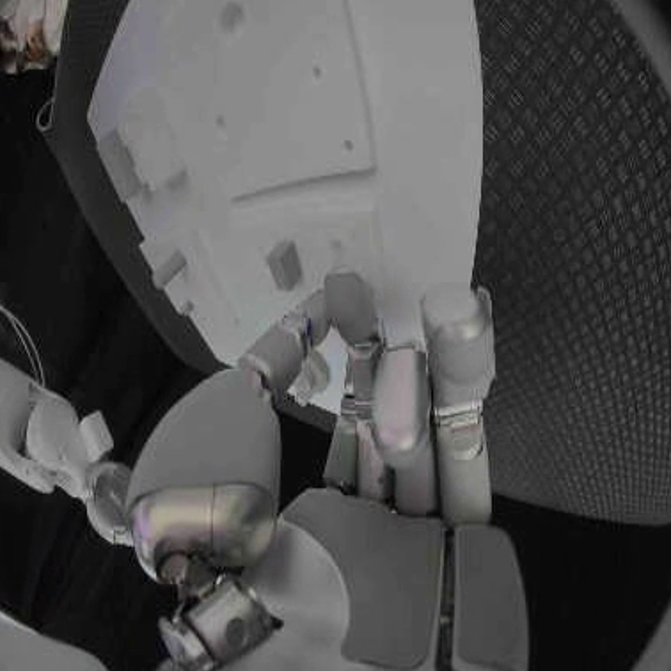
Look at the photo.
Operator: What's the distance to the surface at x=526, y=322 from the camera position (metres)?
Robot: 0.115
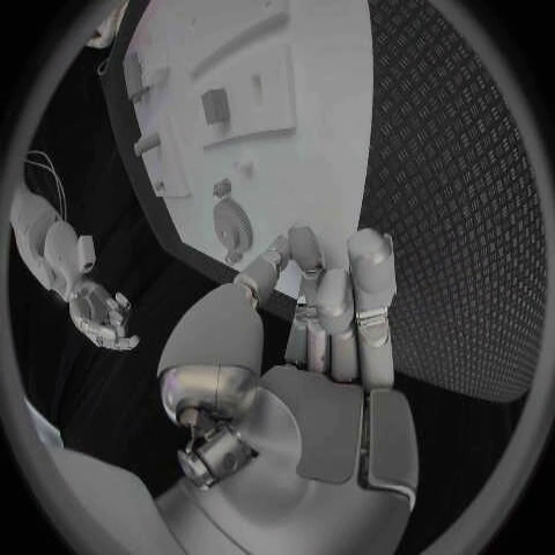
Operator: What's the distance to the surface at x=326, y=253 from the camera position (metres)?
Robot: 0.146
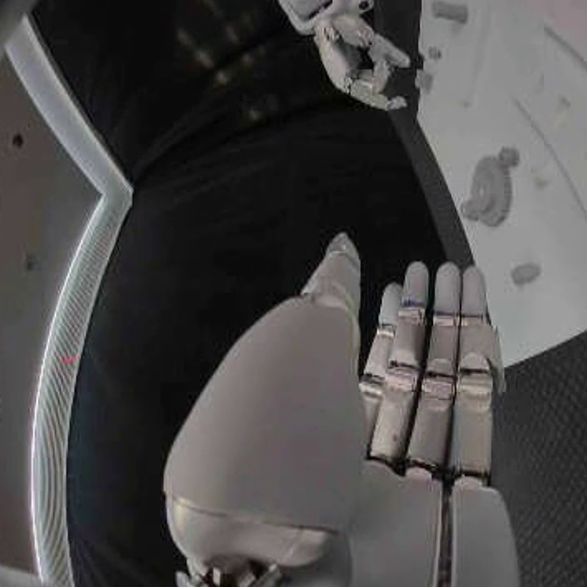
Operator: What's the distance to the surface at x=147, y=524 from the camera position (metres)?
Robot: 0.551
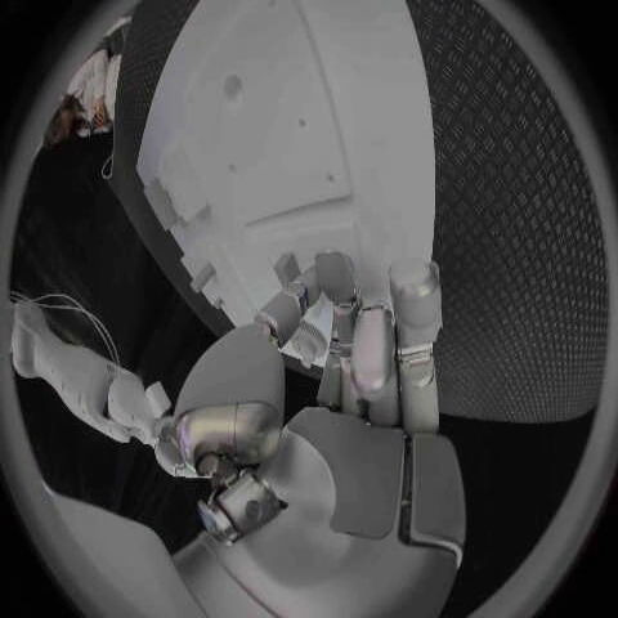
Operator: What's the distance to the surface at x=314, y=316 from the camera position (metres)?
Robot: 0.199
